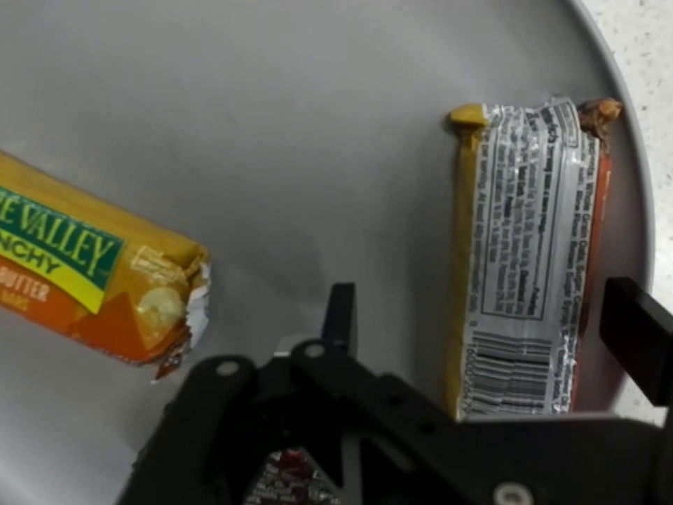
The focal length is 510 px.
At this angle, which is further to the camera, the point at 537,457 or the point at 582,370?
the point at 582,370

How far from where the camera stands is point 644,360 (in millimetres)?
128

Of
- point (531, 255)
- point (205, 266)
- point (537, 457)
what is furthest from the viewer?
point (205, 266)

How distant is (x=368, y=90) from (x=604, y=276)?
0.326 feet

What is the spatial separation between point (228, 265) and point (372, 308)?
2.07 inches

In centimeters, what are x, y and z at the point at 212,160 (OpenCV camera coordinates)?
(-4.1, -3.1, 17.5)

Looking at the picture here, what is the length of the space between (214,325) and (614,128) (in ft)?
0.482

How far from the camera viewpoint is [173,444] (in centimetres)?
9.1

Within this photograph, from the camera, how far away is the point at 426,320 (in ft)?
0.586

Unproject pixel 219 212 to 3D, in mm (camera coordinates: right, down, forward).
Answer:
(-39, -14, 179)

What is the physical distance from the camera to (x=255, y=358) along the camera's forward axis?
0.621 feet

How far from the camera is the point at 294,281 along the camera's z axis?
181mm

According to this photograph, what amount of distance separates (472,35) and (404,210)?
0.059 meters

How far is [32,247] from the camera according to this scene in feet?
0.526

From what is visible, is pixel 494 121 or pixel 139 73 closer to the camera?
pixel 494 121

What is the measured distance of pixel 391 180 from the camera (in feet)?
0.556

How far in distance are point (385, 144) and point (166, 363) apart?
99mm

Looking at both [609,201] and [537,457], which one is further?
[609,201]

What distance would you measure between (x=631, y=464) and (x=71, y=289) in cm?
15.3

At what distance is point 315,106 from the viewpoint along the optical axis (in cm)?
16.7

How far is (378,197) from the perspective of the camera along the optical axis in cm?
17.1

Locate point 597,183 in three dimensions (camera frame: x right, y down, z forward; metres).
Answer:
(0.073, -0.019, 0.137)

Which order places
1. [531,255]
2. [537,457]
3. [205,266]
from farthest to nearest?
[205,266]
[531,255]
[537,457]
